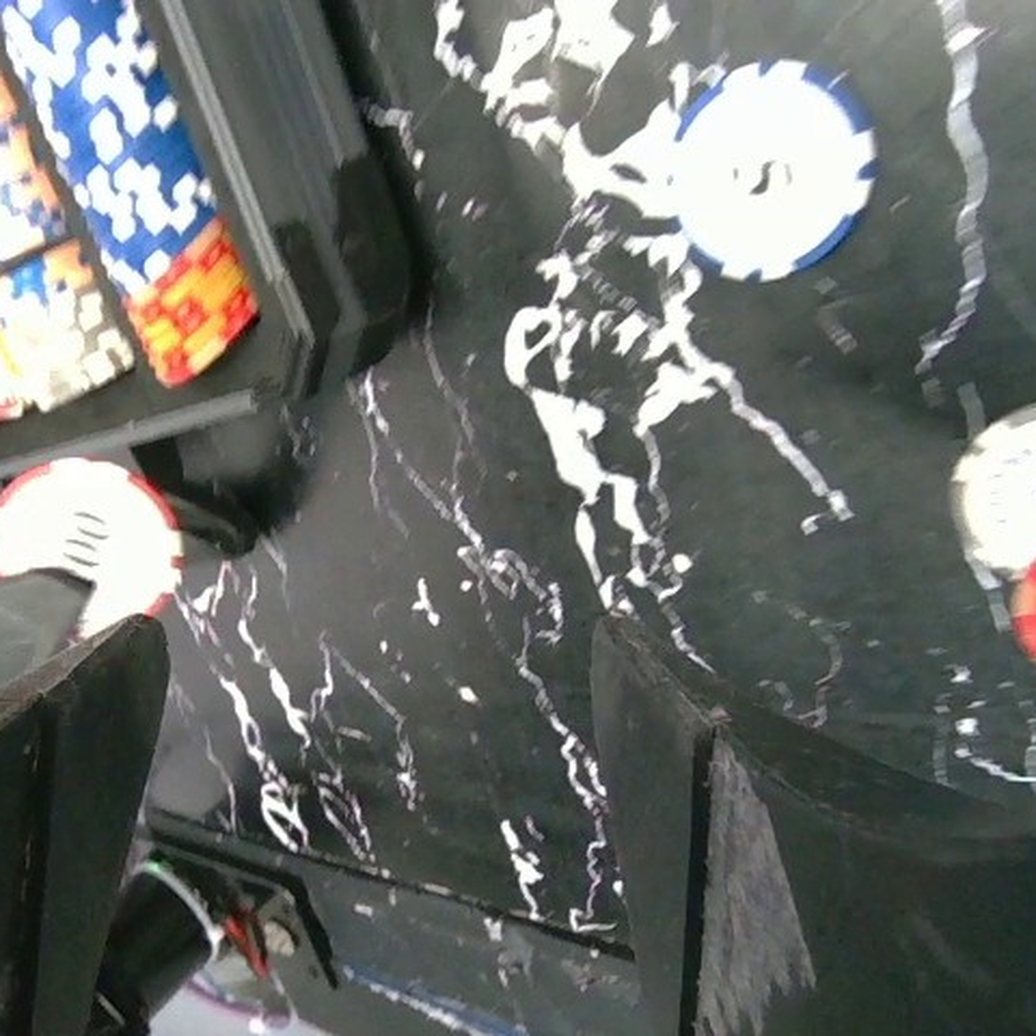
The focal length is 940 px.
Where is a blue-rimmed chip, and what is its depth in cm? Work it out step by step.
Position in the image: (773, 139)
Edges: (774, 61), (774, 277)
Size in the image = 277 - 61 = 216 px
Physical size ≈ 4.0 cm
Depth = focal length · physical size / size in the image = 940 · 4.0 / 216 = 17.4 cm
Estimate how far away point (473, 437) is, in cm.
25.9
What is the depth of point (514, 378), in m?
0.242
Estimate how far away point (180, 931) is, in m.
0.478
